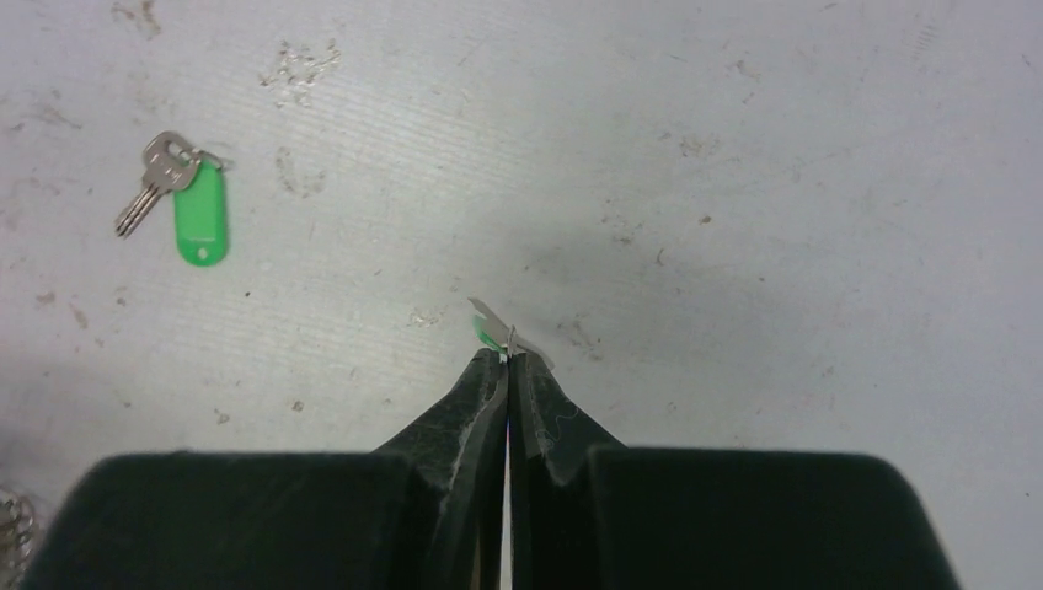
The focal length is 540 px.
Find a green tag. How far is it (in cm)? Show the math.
Pixel: (201, 220)
Edges: (197, 171), (203, 266)
Size in pixels = √((203 − 197)² + (266 − 171)²) = 95 px
Actual size ≈ 4.3 cm
Distance from the camera = focal length × actual size ÷ size in pixels = 540 × 4.3 ÷ 95 = 24.4 cm
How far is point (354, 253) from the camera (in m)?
0.252
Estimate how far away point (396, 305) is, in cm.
25.7
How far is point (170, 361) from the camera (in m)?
0.253
